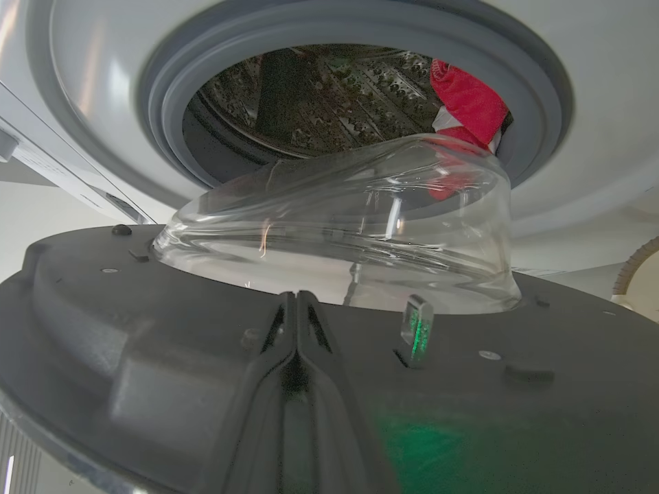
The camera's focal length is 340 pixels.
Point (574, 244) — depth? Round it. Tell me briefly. The z-distance from the camera to point (574, 244) is 37 cm.
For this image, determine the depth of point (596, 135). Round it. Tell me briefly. Along the camera's viewing axis, point (596, 135) is 21 cm out.
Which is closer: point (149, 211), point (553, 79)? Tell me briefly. Between point (149, 211) and point (553, 79), the one closer to the camera is point (553, 79).
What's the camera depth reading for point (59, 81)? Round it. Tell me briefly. In this image, the depth of point (59, 81) is roughly 18 cm.
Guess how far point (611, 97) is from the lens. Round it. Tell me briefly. Point (611, 97) appears at a camera distance of 18 cm.
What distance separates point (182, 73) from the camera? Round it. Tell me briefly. Point (182, 73) lies at roughly 18 cm from the camera.
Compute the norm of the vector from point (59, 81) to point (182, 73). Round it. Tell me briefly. distance from point (59, 81) to point (182, 73) is roughly 7 cm
